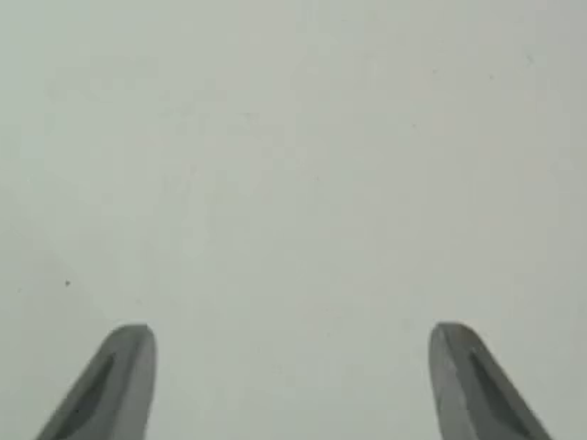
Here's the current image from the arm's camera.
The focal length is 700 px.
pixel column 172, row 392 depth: 714 millimeters
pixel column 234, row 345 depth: 684 millimeters
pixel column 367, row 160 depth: 624 millimeters
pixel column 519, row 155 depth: 576 millimeters
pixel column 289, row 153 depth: 651 millimeters
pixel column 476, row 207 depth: 592 millimeters
